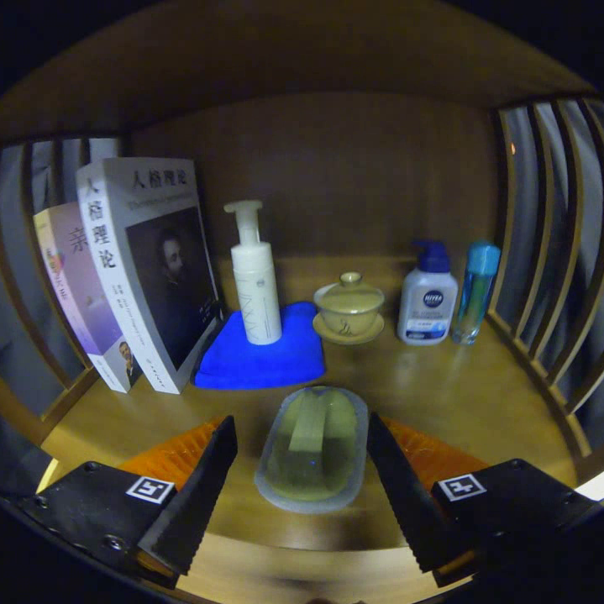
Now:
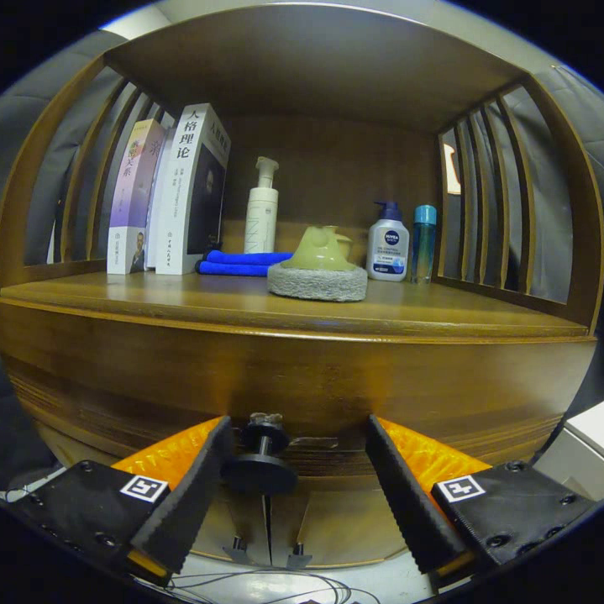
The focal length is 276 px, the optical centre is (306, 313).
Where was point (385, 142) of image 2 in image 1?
[421, 121]
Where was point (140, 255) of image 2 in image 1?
[133, 365]
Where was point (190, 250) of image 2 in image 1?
[180, 358]
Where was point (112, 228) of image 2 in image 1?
[90, 355]
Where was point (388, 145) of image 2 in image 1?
[426, 126]
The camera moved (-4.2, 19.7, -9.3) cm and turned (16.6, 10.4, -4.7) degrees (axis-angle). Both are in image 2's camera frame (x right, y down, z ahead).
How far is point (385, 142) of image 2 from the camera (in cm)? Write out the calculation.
In image 1: (421, 121)
Lens distortion: too large to triangulate
Estimated depth ≈ 41.5 cm
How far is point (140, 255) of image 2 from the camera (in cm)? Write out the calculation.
In image 1: (133, 365)
Lens distortion: too large to triangulate
Estimated depth ≈ 29.1 cm
